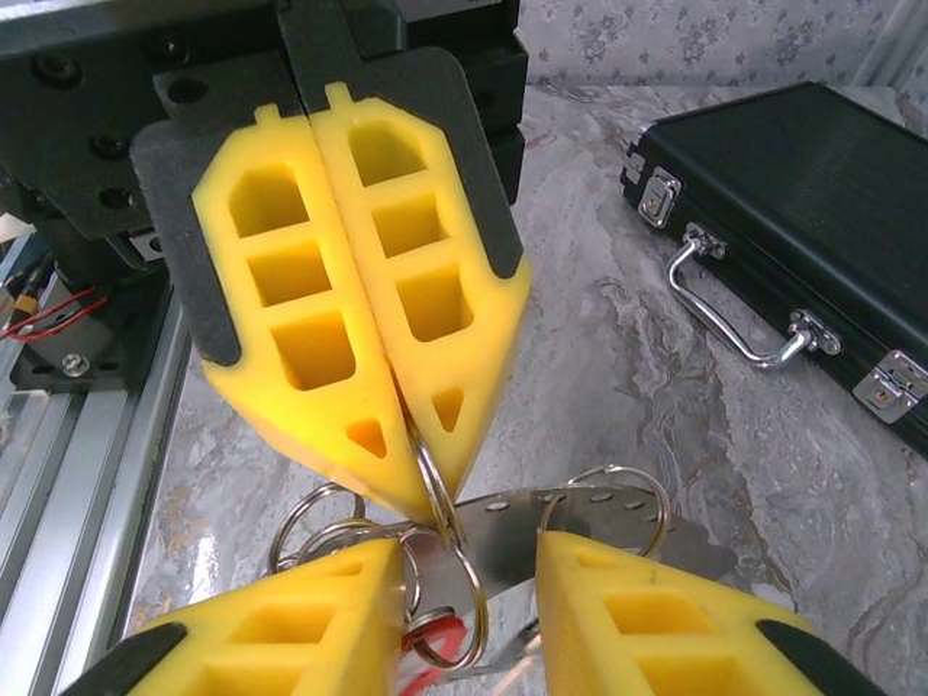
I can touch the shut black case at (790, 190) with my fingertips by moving 21.7 cm to the right, 0.8 cm up and 31.4 cm forward.
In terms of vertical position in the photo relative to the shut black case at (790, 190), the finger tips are further down.
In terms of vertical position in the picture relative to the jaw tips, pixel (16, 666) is further down.
